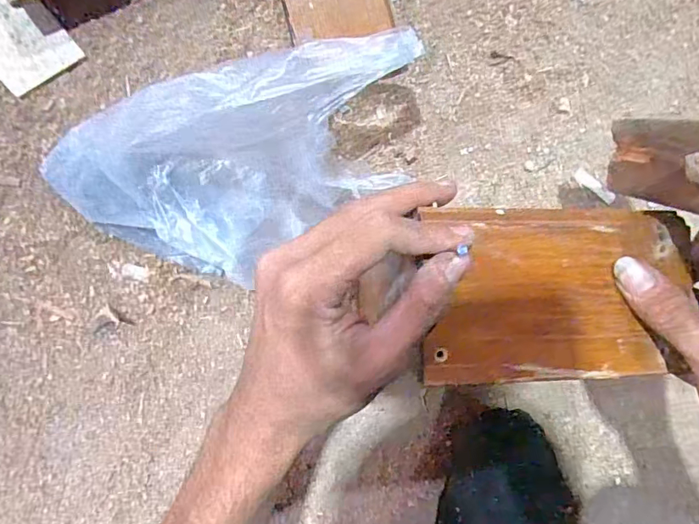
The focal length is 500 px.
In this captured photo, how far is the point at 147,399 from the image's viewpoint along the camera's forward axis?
382 mm

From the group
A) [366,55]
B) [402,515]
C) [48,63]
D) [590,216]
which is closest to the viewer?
[590,216]

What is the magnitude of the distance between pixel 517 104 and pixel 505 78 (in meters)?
0.024

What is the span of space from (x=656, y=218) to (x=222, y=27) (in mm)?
328

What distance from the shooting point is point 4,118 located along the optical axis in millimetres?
358

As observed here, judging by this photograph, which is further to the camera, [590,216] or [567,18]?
[567,18]

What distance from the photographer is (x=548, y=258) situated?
0.249 meters

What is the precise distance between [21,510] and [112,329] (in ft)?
0.497

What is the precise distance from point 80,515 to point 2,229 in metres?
0.221

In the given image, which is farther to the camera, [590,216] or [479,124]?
[479,124]

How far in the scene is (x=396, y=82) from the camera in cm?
40.6

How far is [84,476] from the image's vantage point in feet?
1.243

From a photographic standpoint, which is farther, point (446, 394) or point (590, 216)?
point (446, 394)

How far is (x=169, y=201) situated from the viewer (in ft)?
1.070

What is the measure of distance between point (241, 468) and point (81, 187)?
0.233 metres

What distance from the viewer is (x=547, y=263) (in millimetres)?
249

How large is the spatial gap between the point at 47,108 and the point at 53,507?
0.297 metres

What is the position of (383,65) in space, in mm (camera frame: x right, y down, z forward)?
(20, -117, 297)

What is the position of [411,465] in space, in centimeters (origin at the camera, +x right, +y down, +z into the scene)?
(5.0, 16.2, 39.8)

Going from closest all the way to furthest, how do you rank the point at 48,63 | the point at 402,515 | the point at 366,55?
the point at 366,55 < the point at 48,63 < the point at 402,515

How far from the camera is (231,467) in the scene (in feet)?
0.736

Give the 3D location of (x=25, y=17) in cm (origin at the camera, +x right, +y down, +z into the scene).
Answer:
(-23.0, -17.3, 35.4)

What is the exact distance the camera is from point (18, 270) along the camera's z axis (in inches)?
14.36
